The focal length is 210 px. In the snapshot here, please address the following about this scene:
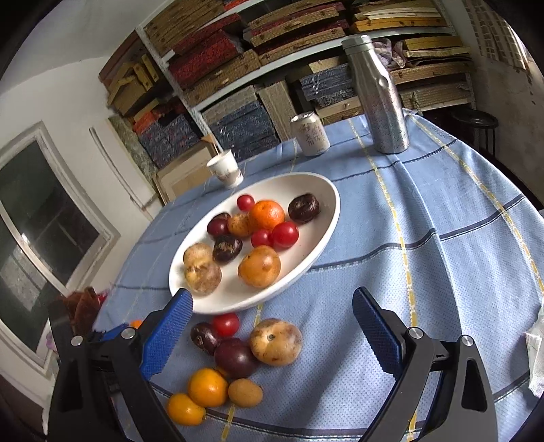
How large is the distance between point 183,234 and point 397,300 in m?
0.441

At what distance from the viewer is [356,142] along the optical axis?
397 millimetres

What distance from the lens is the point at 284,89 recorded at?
106.4 centimetres

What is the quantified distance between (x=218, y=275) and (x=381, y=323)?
0.653 ft

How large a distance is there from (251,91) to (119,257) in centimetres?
140.2

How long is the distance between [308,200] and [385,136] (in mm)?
195

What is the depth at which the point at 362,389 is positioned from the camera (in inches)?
4.23

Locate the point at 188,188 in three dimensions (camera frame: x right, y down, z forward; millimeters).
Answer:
(-627, -322, 1431)

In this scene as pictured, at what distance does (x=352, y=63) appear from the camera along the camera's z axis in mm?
235

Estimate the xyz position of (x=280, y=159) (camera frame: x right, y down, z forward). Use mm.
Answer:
(17, -184, 509)

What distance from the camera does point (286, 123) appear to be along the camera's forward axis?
121.3 cm

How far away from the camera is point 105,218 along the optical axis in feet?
3.654

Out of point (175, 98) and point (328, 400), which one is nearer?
point (328, 400)

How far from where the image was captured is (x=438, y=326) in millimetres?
109

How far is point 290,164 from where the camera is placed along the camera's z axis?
18.01 inches

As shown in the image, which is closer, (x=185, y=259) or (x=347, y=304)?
(x=347, y=304)
